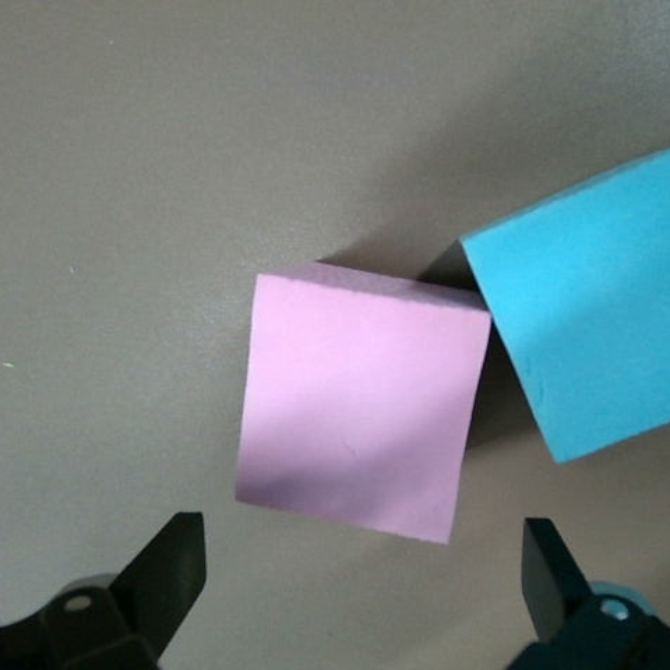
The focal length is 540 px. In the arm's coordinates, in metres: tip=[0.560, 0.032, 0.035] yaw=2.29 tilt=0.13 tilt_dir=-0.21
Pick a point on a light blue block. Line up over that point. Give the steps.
Light blue block: at (626, 300)
Going straight down, the gripper lands at: (382, 487)
Gap right in the image ≈ 0.068 m
Gap up in the image ≈ 0.076 m
Image right, in the arm's axes = (cos(yaw), sin(yaw)) = (cos(2.29), sin(2.29)) = (-0.659, 0.752)
Image up, in the arm's axes = (-sin(yaw), cos(yaw)) = (-0.752, -0.659)
Move = gap right × image right + gap up × image up = 0.068 × (-0.659, 0.752) + 0.076 × (-0.752, -0.659) = (-0.102, 0.001) m
Target = tip + move = (0.560, 0.032) + (-0.102, 0.001) = (0.458, 0.033) m
Length of the move = √((-0.102)² + 0.001²) = 0.102 m
Lined up to begin with (within 0.02 m)? 0.102 ≥ 0.02, so no
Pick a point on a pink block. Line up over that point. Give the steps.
Pink block: at (360, 419)
Going straight down, the gripper lands at: (382, 487)
Gap right in the image ≈ 0.004 m
Gap up in the image ≈ 0.046 m
Image right, in the arm's axes = (cos(yaw), sin(yaw)) = (cos(2.29), sin(2.29)) = (-0.659, 0.752)
Image up, in the arm's axes = (-sin(yaw), cos(yaw)) = (-0.752, -0.659)
Move = gap right × image right + gap up × image up = 0.004 × (-0.659, 0.752) + 0.046 × (-0.752, -0.659) = (-0.037, -0.027) m
Target = tip + move = (0.560, 0.032) + (-0.037, -0.027) = (0.523, 0.005) m
Length of the move = √((-0.037)² + (-0.027)²) = 0.046 m
Lined up to begin with (within 0.02 m)? 0.046 ≥ 0.02, so no
